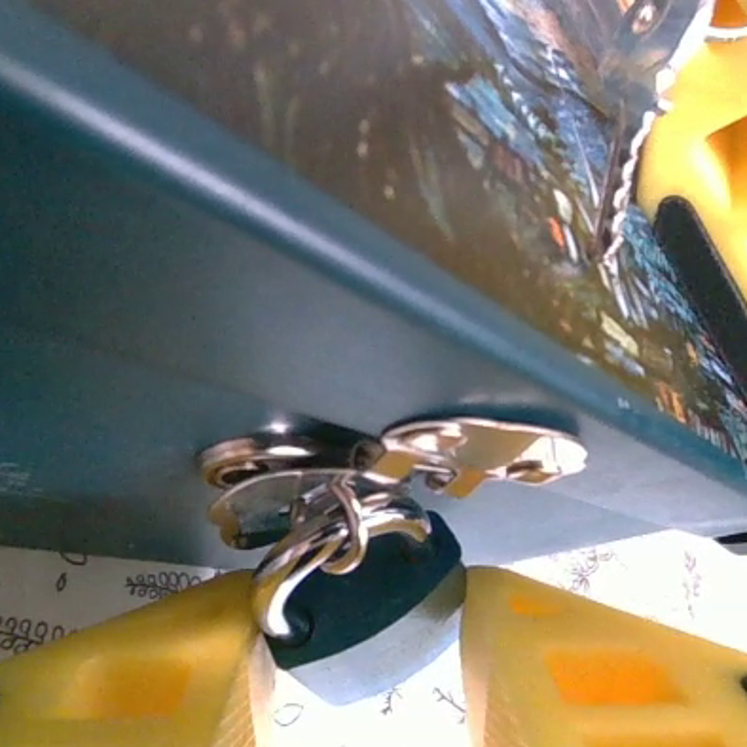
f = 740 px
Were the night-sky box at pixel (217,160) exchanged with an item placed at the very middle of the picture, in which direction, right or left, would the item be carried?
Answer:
Left
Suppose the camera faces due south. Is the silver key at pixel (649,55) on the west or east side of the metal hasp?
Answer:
West
